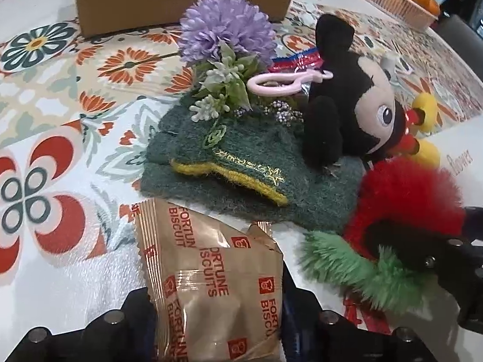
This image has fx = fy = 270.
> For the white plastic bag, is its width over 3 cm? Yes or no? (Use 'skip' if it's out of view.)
skip
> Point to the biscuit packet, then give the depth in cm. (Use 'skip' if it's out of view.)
(215,287), 8 cm
